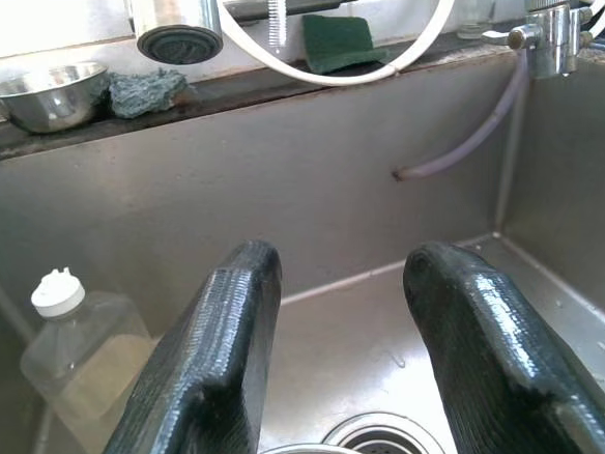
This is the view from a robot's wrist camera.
<question>Compared to the surface at column 574, row 368, how much farther from the lens is the white cap near column 58, row 293? Measure in millimeters.</question>
<answer>In this image, the white cap near column 58, row 293 is behind the surface at column 574, row 368 by roughly 207 mm.</answer>
<question>Tell me the distance from the viewpoint to the grey scrubber near column 148, row 91. Measure in millimeters.</question>
<answer>Seen from the camera, the grey scrubber near column 148, row 91 lies at a depth of 312 mm.</answer>
<question>distance camera the surface at column 369, row 394
Measure in millimeters.</question>
<answer>In this image, the depth of the surface at column 369, row 394 is roughly 364 mm.</answer>
<question>How far is the grey scrubber near column 148, row 91 located from the white cap near column 58, row 293? Measure in millimeters.</question>
<answer>The segment joining the grey scrubber near column 148, row 91 and the white cap near column 58, row 293 has a length of 156 mm.</answer>
<question>If you stretched a string from the surface at column 153, row 85 straight to the surface at column 44, row 13, how long would it be? Measure in millimeters.</question>
<answer>The distance of the surface at column 153, row 85 from the surface at column 44, row 13 is about 96 mm.</answer>
<question>How distant is the surface at column 95, row 331 from the surface at column 369, row 394? Measure in millimeters.</question>
<answer>The direct distance between the surface at column 369, row 394 and the surface at column 95, row 331 works out to 230 mm.</answer>
<question>How far does the surface at column 241, row 110 lie from the point of view of this shot? Measure in millimeters.</question>
<answer>The surface at column 241, row 110 lies at roughly 328 mm from the camera.</answer>
